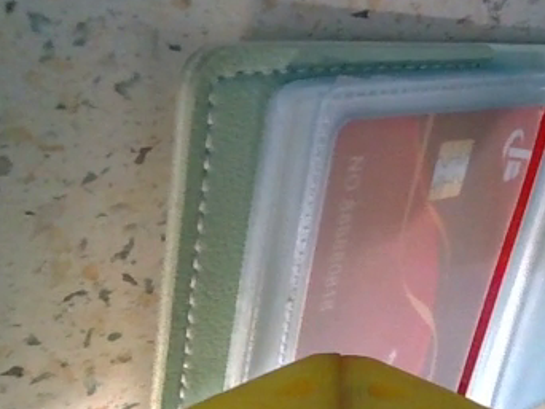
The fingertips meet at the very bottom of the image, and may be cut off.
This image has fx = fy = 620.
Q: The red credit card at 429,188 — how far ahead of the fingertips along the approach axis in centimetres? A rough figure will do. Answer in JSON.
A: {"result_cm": 3}
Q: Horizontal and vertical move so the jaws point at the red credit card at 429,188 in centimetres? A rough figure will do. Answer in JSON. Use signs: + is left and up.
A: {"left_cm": -2, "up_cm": 2}
